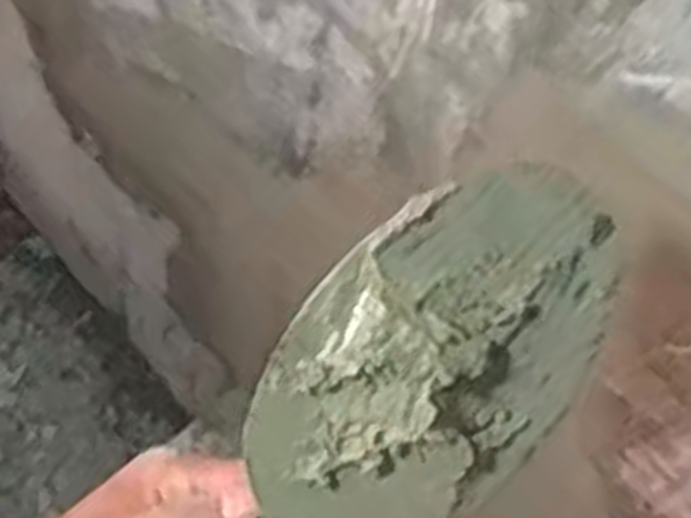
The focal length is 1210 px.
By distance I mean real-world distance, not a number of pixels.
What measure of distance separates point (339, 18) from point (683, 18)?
0.911 feet

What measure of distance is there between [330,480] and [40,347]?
5.404 ft

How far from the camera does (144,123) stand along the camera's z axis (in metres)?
1.20

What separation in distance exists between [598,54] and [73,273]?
1.60 meters

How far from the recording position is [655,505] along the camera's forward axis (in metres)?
0.77

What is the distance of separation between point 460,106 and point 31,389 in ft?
4.96

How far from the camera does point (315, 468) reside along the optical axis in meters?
0.45

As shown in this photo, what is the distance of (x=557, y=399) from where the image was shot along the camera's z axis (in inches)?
18.46

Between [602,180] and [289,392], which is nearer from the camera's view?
[289,392]

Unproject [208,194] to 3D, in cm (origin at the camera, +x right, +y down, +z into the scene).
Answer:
(-13.6, -6.4, 119.2)

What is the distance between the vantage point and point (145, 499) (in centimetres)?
49.1

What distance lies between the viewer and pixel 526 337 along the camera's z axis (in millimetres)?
465

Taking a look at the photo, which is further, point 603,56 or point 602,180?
point 602,180

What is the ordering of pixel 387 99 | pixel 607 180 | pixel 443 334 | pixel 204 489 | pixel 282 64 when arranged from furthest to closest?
pixel 282 64, pixel 387 99, pixel 607 180, pixel 204 489, pixel 443 334

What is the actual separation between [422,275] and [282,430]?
0.252 ft

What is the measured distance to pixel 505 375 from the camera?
46.6cm

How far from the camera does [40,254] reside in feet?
6.82

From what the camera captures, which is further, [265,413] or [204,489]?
[204,489]

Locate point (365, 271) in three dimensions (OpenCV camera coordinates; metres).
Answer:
(0.007, 0.005, 0.440)

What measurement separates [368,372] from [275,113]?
1.481ft

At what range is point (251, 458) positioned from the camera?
44.6cm

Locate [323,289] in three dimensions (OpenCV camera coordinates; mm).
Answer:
(-8, 11, 441)

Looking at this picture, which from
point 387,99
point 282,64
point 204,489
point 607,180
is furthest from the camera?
point 282,64
